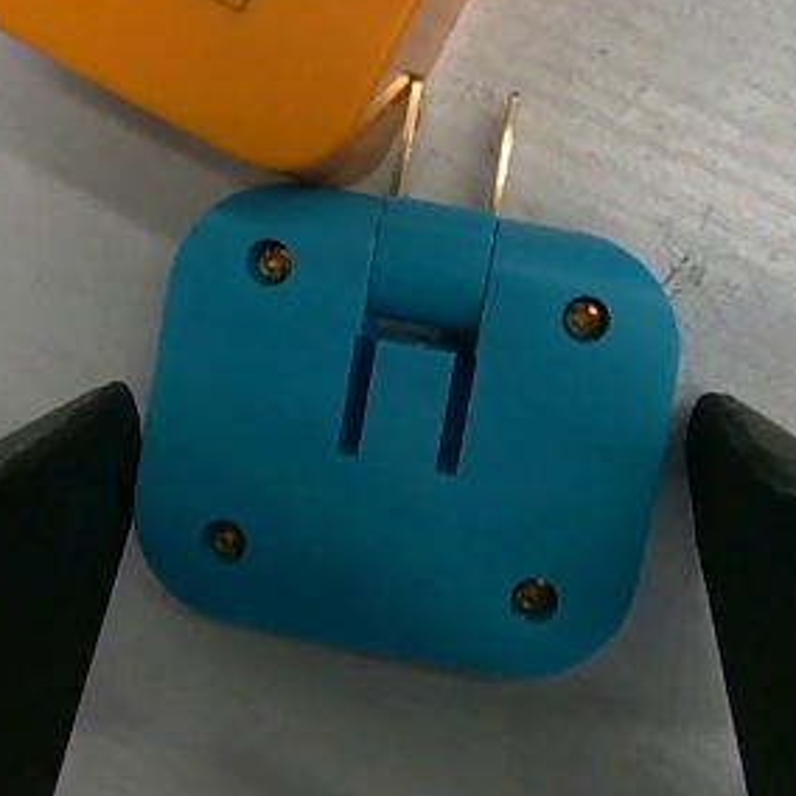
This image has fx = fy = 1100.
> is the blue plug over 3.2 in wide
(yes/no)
no
